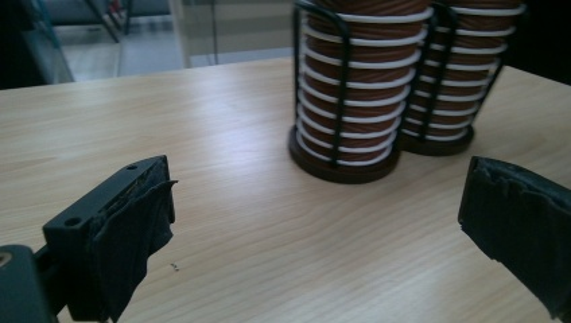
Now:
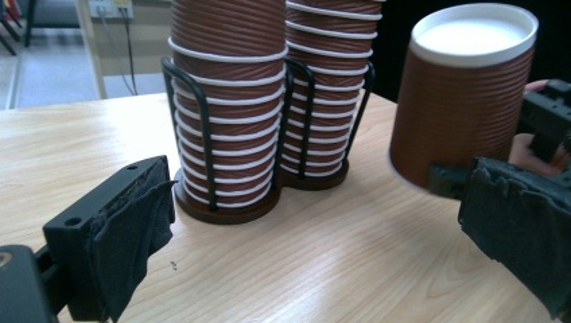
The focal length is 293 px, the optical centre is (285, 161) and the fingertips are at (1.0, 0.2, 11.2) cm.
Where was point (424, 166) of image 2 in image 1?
out of view
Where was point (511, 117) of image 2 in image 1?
out of view
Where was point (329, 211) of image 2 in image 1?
[457, 179]
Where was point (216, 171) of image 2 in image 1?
[343, 124]
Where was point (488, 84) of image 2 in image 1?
out of view
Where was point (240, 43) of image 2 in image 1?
out of view
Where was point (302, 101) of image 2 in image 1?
[438, 51]
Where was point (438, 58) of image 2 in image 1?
out of view
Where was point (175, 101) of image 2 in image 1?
[303, 48]
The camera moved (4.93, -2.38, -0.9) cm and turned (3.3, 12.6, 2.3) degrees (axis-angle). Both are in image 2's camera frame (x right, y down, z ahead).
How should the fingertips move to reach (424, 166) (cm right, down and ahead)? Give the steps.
In image 1: out of view, so can't triangulate
Estimated depth ≈ 20.5 cm
Right of the camera = (x − centre x) × depth / focal length = (424 − 285) × 20.5 / 293 = 9.7 cm
Down from the camera = (y − centre y) × depth / focal length = (166 − 161) × 20.5 / 293 = 0.3 cm
From the fingertips = (right, down, depth) − fingertips = (9.7, 0.3, 20.5) − (1.0, 0.2, 11.2) = (8.7, 0.1, 9.3) cm
Between the fingers? no
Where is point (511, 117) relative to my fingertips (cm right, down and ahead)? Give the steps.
In image 1: out of view, so can't triangulate
Estimated depth ≈ 18.0 cm
Right of the camera = (x − centre x) × depth / focal length = (511 − 285) × 18.0 / 293 = 13.9 cm
Down from the camera = (y − centre y) × depth / focal length = (117 − 161) × 18.0 / 293 = -2.7 cm
From the fingertips = (right, down, depth) − fingertips = (13.9, -2.7, 18.0) − (1.0, 0.2, 11.2) = (12.9, -2.9, 6.8) cm
Between the fingers? no
